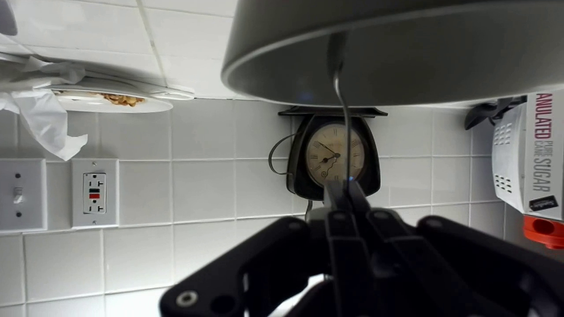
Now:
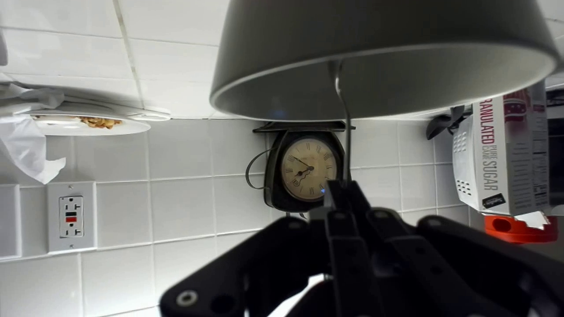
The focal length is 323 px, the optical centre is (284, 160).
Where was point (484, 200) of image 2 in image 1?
[531, 202]
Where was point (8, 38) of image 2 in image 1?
[19, 7]
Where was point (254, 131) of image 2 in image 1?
[279, 114]
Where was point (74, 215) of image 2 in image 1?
[97, 191]
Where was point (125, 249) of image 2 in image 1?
[146, 228]
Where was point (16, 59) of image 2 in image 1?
[34, 30]
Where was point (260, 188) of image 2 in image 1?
[282, 174]
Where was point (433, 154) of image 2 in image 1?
[470, 146]
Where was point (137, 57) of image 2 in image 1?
[156, 29]
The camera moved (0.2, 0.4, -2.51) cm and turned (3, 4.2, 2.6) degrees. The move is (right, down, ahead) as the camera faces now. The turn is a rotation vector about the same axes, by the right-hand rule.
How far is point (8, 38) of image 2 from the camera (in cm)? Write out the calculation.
Same point in image 1: (19, 7)
Lens distortion: small
With the camera's turn undone = (19, 7) rotated by (-3, -4.2, -2.6) degrees = (-23, 31)
Parallax in x = -23 - 8 = -31 px
Pixels from centre = -23 - 284 = -307 px
Depth = (focal length · move right - pixels from centre · move ahead) / parallax = (323 · 0.2 - (-307) · (-2.51)) / (-31) = (64.6 - 770.57) / (-31) = -705.97 / (-31) = 22.8 cm
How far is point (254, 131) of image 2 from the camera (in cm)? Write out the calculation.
Same point in image 1: (279, 114)
Lens distortion: small
With the camera's turn undone = (279, 114) rotated by (-3, -4.2, -2.6) degrees = (254, 132)
Parallax in y = 132 - 131 = 1 px, too small to triangulate
Depth by eye ≈ 62.9 cm
